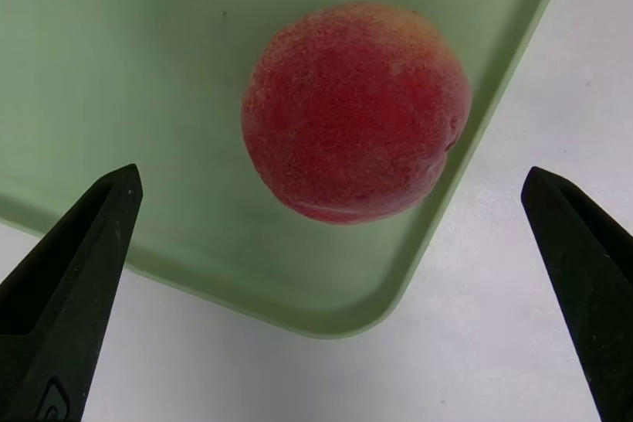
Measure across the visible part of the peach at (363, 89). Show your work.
Physical size ≈ 6.8 cm
Endpoints: (299, 212), (405, 10)
Size in pixels = √((405 − 299)² + (212 − 10)²) = 228 px
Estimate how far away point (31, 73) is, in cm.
21.0
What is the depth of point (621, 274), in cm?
8.3
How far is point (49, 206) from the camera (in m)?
0.229
